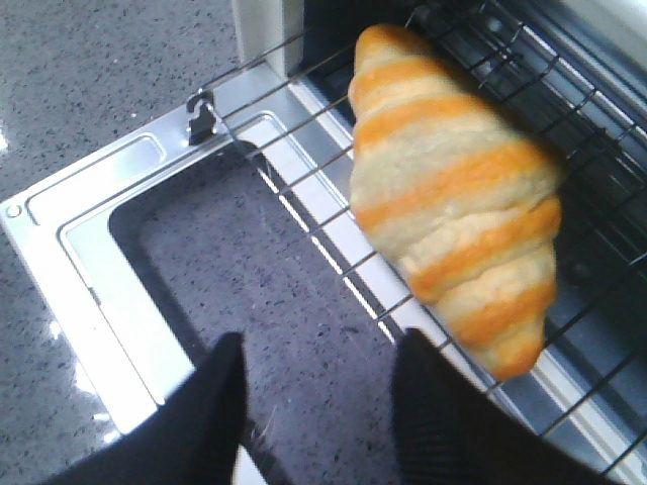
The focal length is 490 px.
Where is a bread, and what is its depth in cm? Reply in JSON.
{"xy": [455, 202], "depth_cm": 16.7}
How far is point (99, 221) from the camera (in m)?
0.239
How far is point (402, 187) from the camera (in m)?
0.179
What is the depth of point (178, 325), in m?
0.244
